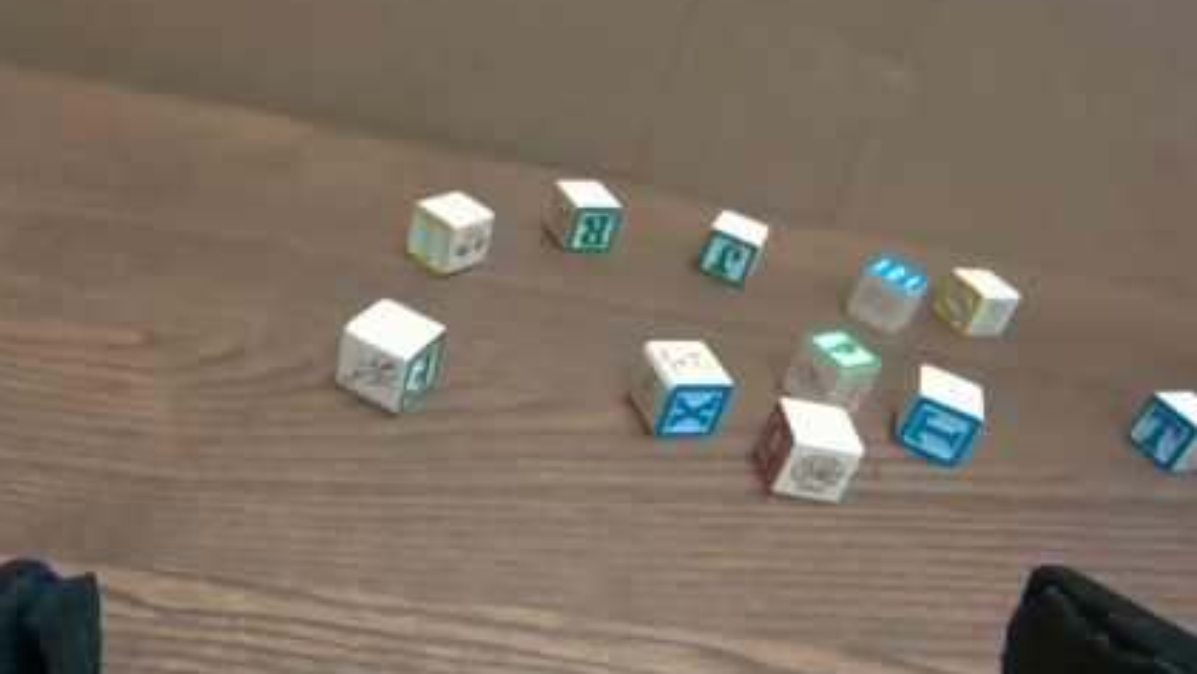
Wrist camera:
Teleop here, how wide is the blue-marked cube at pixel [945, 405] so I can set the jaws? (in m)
That'd be about 0.035 m.

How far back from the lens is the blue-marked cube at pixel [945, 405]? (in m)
I'd estimate 0.421 m.

